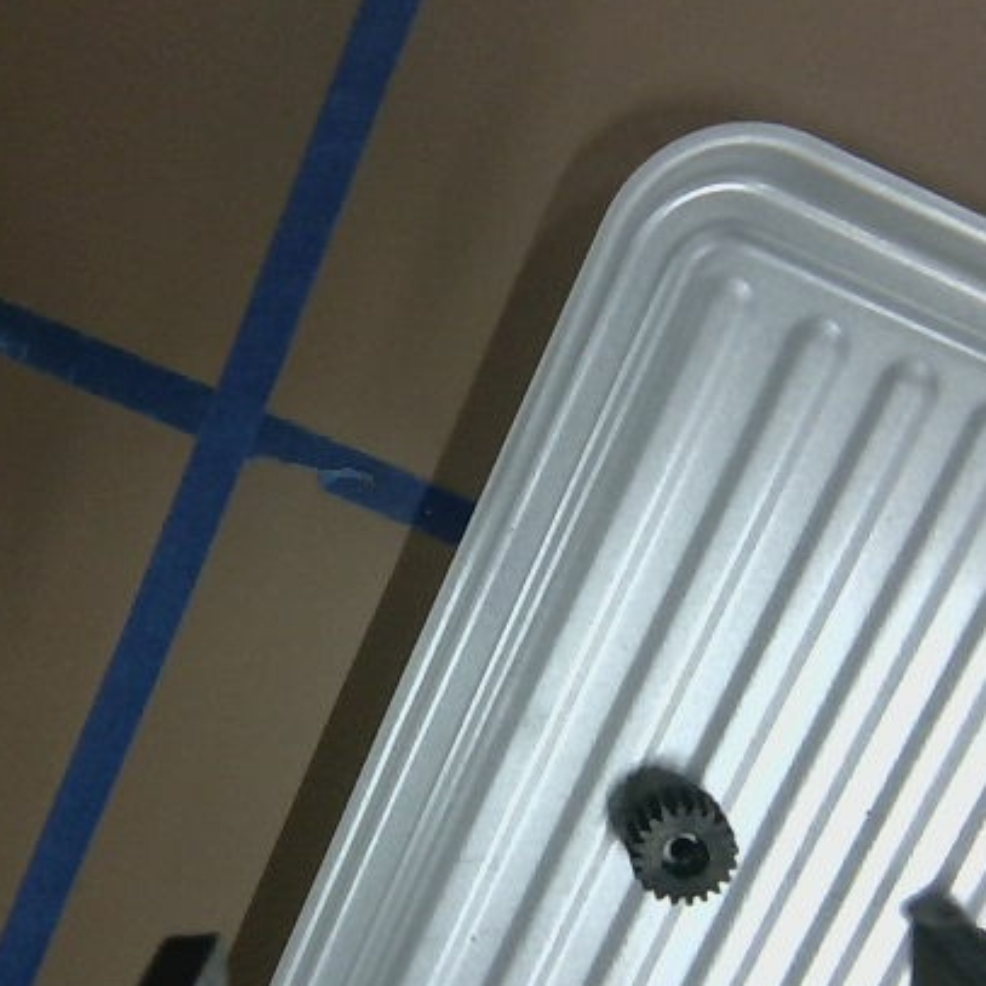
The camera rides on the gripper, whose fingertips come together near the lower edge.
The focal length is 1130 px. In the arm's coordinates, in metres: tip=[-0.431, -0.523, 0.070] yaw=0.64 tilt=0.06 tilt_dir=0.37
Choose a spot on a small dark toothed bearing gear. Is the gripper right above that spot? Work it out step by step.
Small dark toothed bearing gear: pixel (679, 839)
Going straight down, the gripper lands at: (517, 788)
Error right in the picture ≈ 0.032 m
Error up in the picture ≈ -0.010 m
Picture right, in the arm's axes = (cos(yaw), sin(yaw)) = (cos(0.64), sin(0.64)) = (0.802, 0.597)
Picture up, in the arm's axes = (-sin(yaw), cos(yaw)) = (-0.597, 0.802)
Move = error right × picture right + error up × picture up = 0.032 × (0.802, 0.597) + (-0.010) × (-0.597, 0.802) = (0.032, 0.011) m
Goal = tip + move = (-0.431, -0.523) + (0.032, 0.011) = (-0.399, -0.512) m
Length of the move = √(0.032² + 0.011²) = 0.034 m
Lined up (within 0.02 m)? 0.034 ≥ 0.02, so no
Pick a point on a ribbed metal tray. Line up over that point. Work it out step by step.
Ribbed metal tray: pixel (856, 531)
Going straight down, the gripper lands at: (517, 788)
Error right in the picture ≈ 0.068 m
Error up in the picture ≈ 0.051 m
Picture right, in the arm's axes = (cos(yaw), sin(yaw)) = (cos(0.64), sin(0.64)) = (0.802, 0.597)
Picture up, in the arm's axes = (-sin(yaw), cos(yaw)) = (-0.597, 0.802)
Move = error right × picture right + error up × picture up = 0.068 × (0.802, 0.597) + 0.051 × (-0.597, 0.802) = (0.024, 0.081) m
Goal = tip + move = (-0.431, -0.523) + (0.024, 0.081) = (-0.407, -0.442) m
Length of the move = √(0.024² + 0.081²) = 0.084 m
Lined up already (within 0.02 m)? 0.084 ≥ 0.02, so no
